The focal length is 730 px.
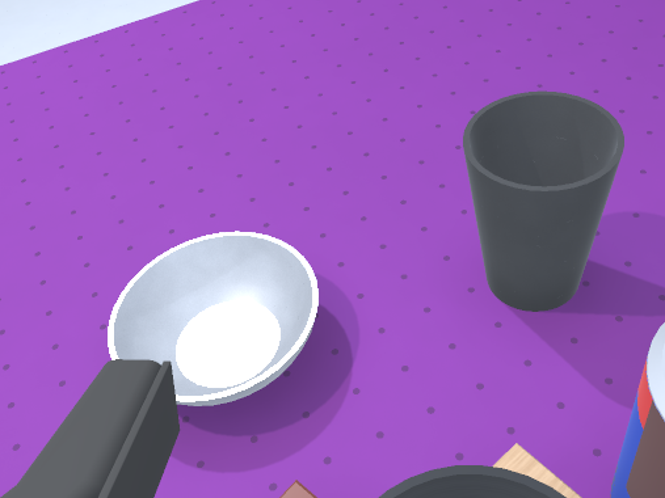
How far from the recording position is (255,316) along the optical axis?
0.42m

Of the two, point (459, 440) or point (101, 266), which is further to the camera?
point (101, 266)

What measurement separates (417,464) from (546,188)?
142 mm

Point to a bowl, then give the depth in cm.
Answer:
[218, 315], 42.1 cm

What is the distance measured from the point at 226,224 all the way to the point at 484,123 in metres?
0.19

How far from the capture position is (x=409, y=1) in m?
0.64

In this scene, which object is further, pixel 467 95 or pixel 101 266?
pixel 467 95

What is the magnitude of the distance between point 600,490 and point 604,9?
1.362 feet

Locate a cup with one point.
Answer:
(539, 220)

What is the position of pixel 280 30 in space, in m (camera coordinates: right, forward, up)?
(-0.046, 0.638, 0.191)

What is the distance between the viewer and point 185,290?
42.5cm

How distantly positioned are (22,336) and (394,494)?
29.9 cm

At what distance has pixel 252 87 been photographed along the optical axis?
58.4 centimetres

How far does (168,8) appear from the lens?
224.4cm

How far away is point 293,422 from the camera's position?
1.213ft

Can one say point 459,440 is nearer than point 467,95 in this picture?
Yes

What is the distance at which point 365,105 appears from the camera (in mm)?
544

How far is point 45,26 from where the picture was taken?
7.476ft

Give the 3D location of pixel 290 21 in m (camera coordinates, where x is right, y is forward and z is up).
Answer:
(-0.037, 0.646, 0.202)
